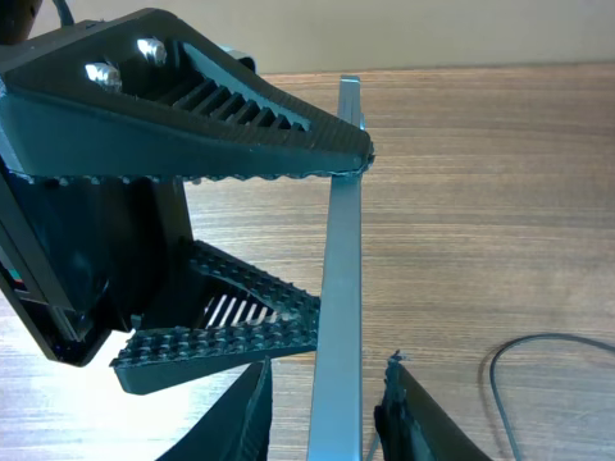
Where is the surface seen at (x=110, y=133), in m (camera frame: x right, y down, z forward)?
(-0.043, -0.021, 0.092)

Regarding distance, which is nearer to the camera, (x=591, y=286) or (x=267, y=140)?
(x=267, y=140)

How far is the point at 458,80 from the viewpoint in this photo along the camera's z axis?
0.548 meters

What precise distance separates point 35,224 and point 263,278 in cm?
8.5

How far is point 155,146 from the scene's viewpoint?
0.096 metres

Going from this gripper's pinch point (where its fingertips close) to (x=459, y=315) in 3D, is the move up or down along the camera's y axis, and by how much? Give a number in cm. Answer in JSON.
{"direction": "down", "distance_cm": 5.4}

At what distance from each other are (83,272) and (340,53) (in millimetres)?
502

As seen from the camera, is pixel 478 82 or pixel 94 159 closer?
pixel 94 159

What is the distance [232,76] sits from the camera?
118 mm

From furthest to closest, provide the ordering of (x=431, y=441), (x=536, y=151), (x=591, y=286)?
(x=536, y=151) > (x=591, y=286) > (x=431, y=441)

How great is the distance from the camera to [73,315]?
144 millimetres

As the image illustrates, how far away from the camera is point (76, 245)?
0.402 feet

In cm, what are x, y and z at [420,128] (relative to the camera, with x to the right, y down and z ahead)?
(14.5, -13.0, 52.4)

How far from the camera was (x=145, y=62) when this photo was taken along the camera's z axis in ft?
0.375

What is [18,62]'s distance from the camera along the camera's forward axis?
89mm

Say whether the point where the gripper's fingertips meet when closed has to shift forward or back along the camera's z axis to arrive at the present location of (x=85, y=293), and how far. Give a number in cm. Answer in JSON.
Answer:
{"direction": "forward", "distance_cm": 3.5}

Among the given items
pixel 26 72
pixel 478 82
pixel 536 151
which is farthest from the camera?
pixel 478 82

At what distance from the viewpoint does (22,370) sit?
46.2 centimetres

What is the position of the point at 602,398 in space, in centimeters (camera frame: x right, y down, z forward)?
(28.1, 16.0, 37.8)

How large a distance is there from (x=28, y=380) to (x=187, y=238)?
397 mm

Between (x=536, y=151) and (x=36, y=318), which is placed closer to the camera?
(x=36, y=318)

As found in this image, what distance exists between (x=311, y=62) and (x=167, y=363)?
0.507 meters

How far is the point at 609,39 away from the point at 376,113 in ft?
1.013

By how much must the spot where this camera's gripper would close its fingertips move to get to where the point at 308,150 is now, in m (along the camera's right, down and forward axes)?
(-0.004, -0.054, 0.008)

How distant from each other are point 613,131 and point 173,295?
1.826ft

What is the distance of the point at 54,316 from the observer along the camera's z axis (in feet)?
0.467

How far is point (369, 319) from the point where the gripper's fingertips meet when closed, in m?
0.353
